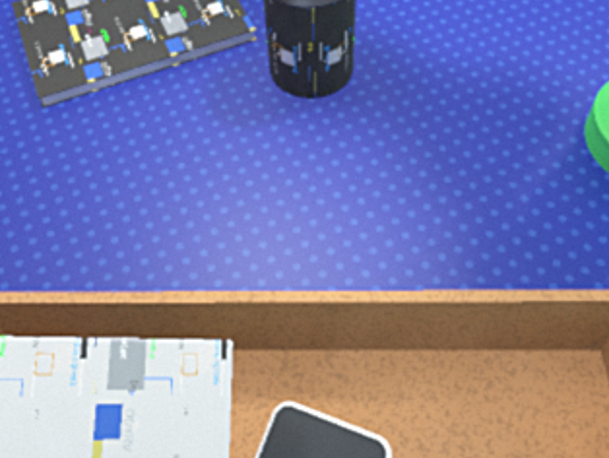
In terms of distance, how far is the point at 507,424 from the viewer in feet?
1.548

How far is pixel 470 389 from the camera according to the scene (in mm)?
483

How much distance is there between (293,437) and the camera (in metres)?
0.412

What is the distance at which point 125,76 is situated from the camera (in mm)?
632
